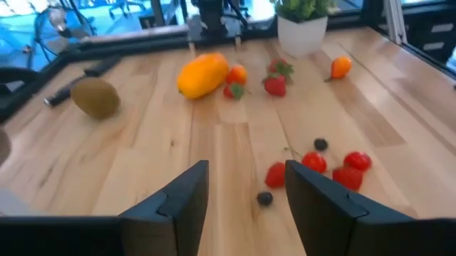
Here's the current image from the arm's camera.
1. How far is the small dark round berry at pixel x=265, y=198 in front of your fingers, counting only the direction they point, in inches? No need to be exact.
3 inches
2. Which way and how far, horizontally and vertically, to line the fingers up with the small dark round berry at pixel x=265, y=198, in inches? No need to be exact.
1 inch to the right; 3 inches down
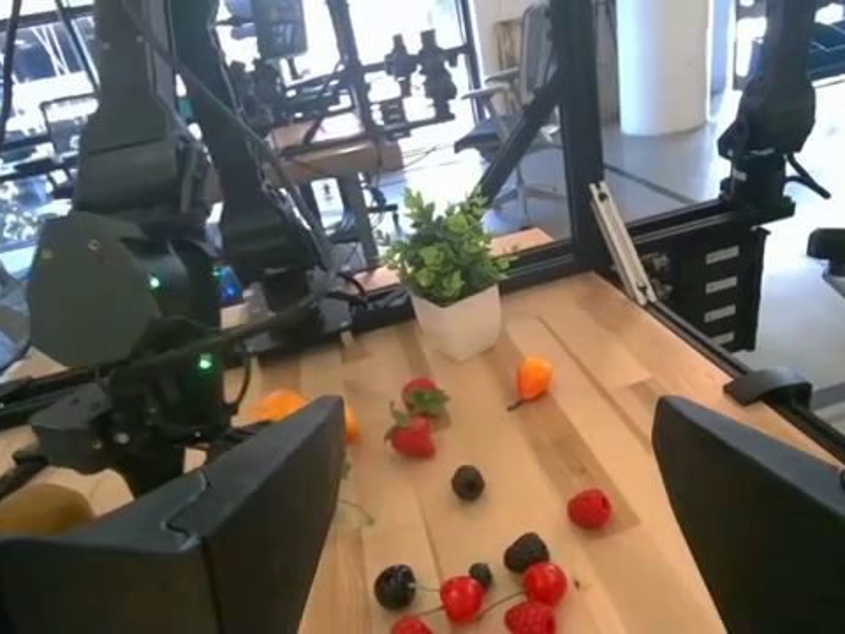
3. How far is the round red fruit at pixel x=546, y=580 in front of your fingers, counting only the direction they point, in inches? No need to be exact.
6 inches
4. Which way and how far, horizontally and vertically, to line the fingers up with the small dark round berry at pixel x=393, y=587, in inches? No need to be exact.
2 inches to the left; 8 inches down
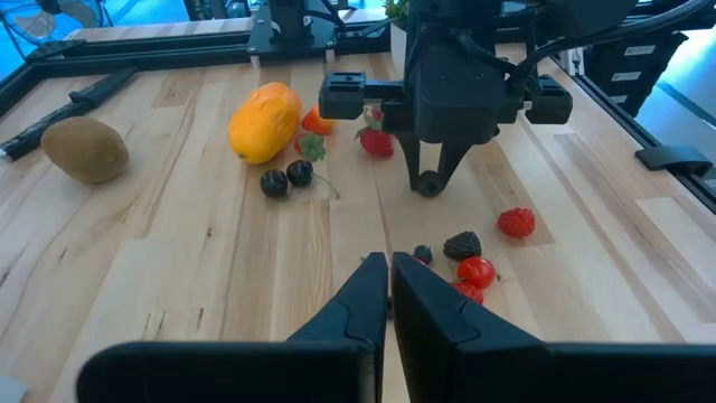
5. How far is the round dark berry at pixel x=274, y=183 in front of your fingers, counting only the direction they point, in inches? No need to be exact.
8 inches
